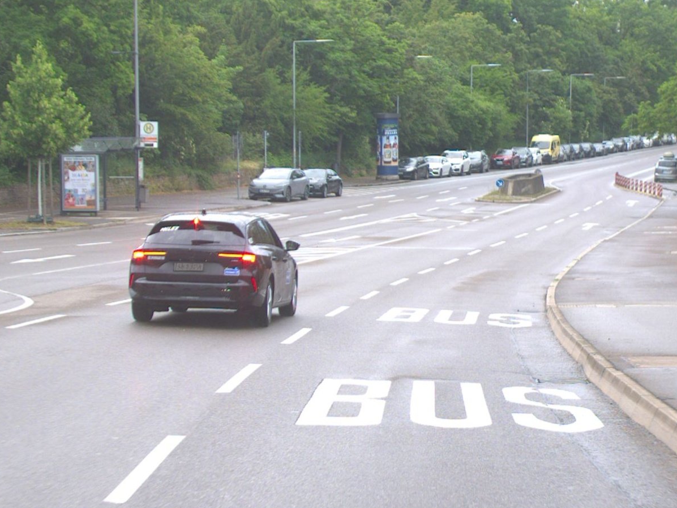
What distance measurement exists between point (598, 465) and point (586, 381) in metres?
6.63

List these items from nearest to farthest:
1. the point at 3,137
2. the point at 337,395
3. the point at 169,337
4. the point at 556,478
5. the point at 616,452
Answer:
the point at 556,478
the point at 616,452
the point at 337,395
the point at 169,337
the point at 3,137

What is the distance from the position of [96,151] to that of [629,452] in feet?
195

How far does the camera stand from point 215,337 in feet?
73.2

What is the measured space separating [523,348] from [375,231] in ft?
143

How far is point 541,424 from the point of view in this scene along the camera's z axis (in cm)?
1404

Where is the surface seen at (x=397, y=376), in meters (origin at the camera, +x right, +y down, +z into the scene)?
(0.54, 1.12, 17.71)

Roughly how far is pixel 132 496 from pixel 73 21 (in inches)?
2714

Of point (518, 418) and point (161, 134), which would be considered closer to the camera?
point (518, 418)

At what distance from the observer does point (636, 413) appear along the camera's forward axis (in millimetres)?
14948

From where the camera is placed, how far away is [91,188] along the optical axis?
70.9 m

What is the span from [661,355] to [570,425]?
5.07 metres

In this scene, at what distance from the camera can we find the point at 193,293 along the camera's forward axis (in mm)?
23306

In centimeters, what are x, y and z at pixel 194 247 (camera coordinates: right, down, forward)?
(-173, -8, 2335)

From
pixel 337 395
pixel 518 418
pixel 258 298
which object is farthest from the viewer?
pixel 258 298

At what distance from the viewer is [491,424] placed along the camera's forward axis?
1385 centimetres

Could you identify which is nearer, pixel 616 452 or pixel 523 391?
pixel 616 452

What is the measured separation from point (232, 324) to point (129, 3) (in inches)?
2201

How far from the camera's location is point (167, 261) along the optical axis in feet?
76.9

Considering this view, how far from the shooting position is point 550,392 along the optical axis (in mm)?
17022

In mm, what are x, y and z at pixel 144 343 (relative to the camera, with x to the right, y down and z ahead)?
(-2054, 937, 20605)

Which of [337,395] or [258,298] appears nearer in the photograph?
[337,395]

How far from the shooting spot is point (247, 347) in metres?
20.4
